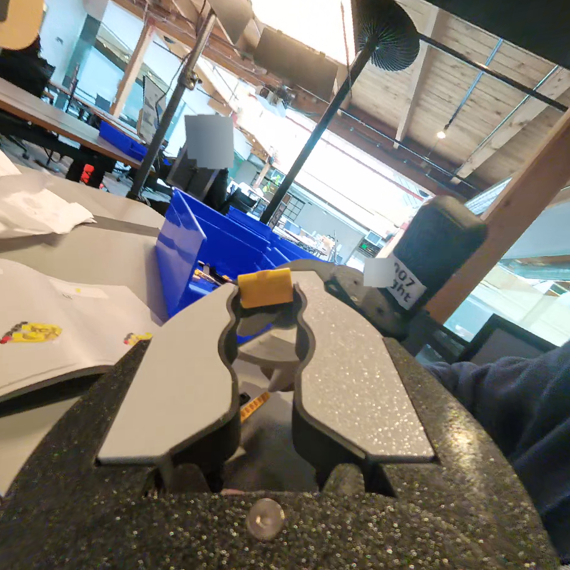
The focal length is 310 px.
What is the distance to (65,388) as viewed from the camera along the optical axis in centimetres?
18.2

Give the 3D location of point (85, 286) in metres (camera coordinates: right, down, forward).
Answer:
(-0.194, 0.003, 0.291)

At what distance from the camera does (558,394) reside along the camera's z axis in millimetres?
293

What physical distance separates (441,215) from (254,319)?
140 mm

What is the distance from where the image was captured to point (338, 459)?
65 mm

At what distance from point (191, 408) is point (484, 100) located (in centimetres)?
499.9

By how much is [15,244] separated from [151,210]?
0.496m

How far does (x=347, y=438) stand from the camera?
64 millimetres

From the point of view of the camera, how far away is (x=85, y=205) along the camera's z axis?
1.663ft

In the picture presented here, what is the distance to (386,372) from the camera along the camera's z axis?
0.268 ft

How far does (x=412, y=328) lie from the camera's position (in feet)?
4.258

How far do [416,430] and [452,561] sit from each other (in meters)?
0.025

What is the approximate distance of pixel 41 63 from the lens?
9.934ft

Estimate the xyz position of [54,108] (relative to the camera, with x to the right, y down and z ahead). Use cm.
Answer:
(-153.7, -115.9, 208.4)

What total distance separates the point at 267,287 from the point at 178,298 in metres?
0.208

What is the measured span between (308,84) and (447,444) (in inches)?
34.02

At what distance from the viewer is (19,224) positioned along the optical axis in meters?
0.312

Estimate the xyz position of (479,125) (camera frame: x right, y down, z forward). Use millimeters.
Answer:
(2529, -2044, 4391)
